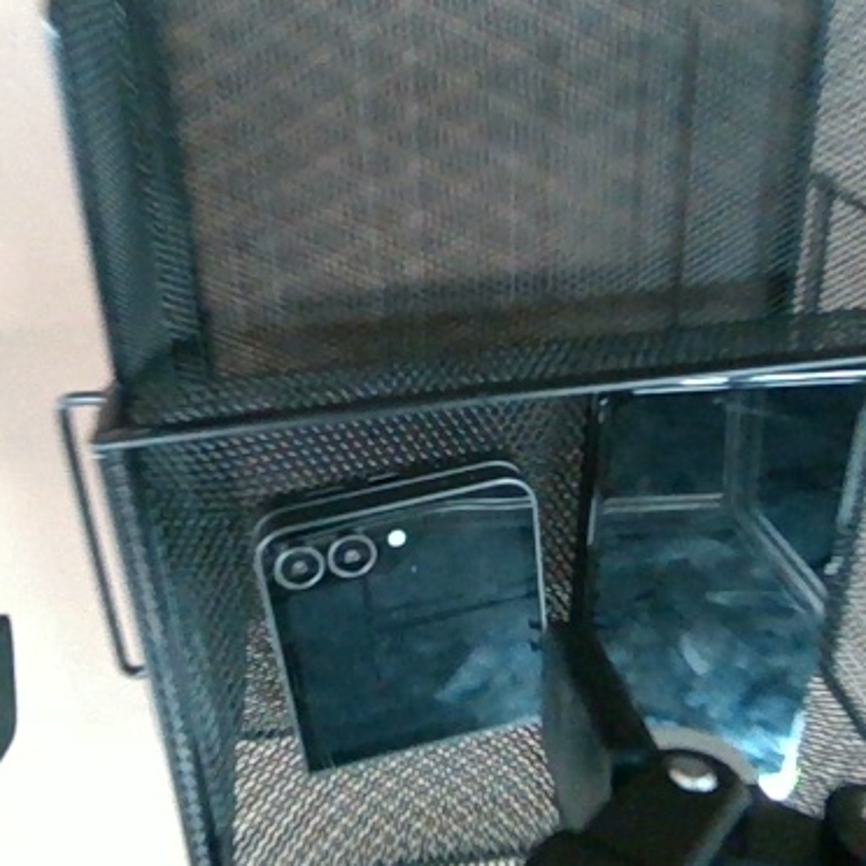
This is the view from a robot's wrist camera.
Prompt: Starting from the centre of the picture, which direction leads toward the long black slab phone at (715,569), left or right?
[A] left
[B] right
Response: [B]

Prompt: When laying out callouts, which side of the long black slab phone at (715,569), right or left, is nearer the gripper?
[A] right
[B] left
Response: [B]

